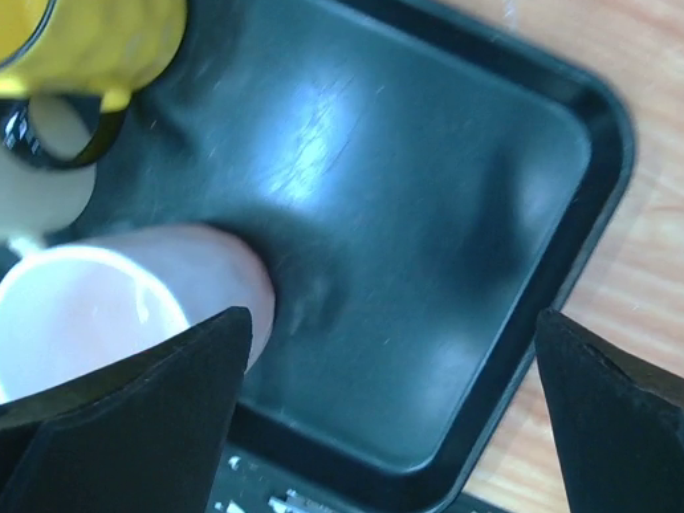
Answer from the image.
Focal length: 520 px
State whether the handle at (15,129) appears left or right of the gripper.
left

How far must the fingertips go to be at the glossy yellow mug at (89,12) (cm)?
16.1cm

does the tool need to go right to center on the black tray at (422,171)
yes

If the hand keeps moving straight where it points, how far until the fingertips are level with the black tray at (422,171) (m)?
0.112m

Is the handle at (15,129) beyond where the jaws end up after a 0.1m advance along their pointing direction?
no

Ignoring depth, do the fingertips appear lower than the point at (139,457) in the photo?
no

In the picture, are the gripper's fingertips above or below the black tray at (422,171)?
below

